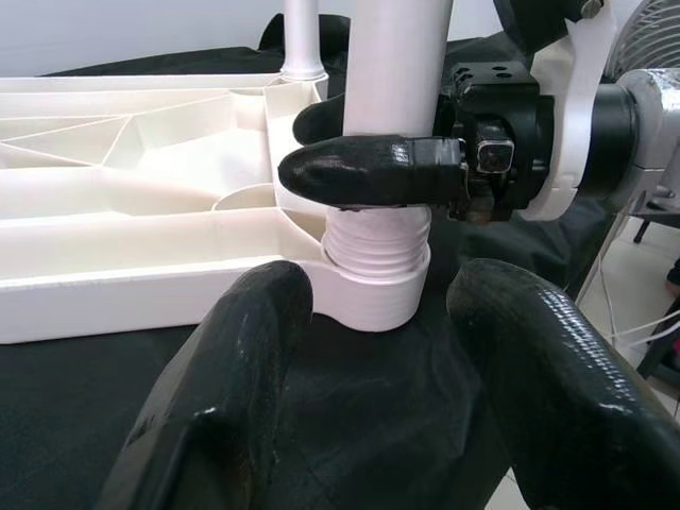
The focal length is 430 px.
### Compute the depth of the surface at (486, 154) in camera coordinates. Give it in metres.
about 0.157 metres

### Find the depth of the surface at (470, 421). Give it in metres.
about 0.186 metres

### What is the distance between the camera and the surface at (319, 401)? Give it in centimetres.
about 18.7 centimetres

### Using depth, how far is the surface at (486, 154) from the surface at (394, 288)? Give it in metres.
about 0.076 metres

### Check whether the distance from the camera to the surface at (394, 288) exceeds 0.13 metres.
yes

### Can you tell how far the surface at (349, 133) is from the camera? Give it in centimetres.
about 17.7 centimetres

